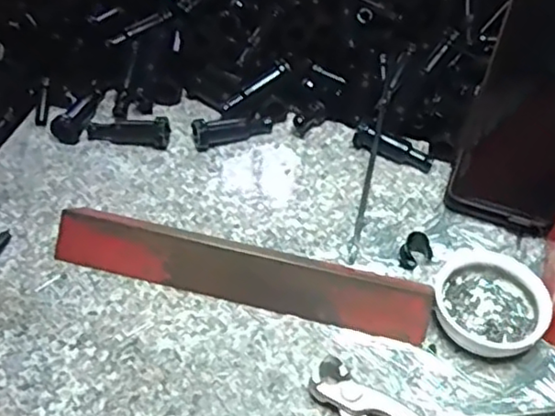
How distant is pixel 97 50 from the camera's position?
23.70 inches

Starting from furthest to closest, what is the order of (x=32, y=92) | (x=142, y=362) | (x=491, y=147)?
1. (x=491, y=147)
2. (x=32, y=92)
3. (x=142, y=362)

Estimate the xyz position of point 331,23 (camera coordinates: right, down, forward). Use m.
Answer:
(0.047, -0.162, 0.582)

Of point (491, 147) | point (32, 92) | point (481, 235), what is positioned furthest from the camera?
point (491, 147)

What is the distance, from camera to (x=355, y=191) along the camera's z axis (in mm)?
534

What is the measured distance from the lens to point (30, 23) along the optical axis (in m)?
0.608

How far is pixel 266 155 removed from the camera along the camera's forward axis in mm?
561

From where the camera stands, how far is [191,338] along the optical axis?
17.22 inches

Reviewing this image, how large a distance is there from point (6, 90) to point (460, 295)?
1.366 feet

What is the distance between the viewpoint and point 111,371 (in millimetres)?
421

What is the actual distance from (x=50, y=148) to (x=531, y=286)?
0.394 meters

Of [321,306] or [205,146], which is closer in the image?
[321,306]

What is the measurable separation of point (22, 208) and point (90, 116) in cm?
11.2

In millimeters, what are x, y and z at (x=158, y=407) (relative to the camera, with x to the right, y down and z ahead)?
(-73, 122, 406)

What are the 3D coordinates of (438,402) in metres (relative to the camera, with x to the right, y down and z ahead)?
(0.099, 0.121, 0.413)

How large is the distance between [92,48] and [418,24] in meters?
0.292

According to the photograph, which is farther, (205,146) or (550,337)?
(205,146)

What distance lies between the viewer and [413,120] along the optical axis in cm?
56.3

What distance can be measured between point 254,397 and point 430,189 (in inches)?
8.94

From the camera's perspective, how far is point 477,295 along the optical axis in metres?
0.457

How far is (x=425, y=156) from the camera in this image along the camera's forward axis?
1.806 ft

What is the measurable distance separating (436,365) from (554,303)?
0.085m

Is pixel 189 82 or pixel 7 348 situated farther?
pixel 189 82
